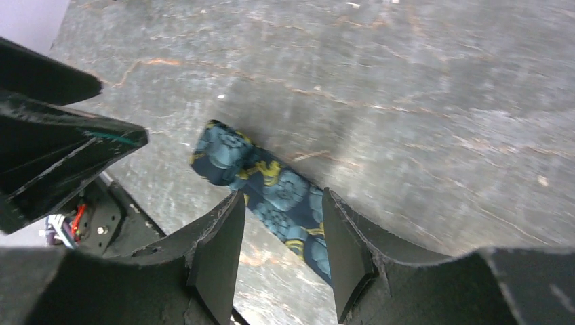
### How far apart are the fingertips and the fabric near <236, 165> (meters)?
0.100 m

